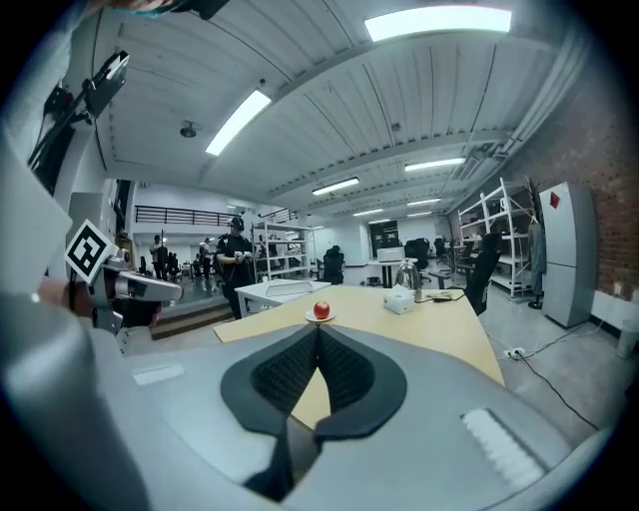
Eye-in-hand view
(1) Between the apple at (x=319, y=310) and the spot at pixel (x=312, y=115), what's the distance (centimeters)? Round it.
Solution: 230 cm
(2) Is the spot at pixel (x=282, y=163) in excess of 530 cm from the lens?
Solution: no
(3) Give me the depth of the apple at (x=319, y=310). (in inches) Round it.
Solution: 25 in
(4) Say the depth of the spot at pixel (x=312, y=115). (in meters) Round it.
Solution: 1.62 m
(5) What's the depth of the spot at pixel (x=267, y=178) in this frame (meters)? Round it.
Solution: 3.20 m
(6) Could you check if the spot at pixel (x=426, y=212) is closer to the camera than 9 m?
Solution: yes
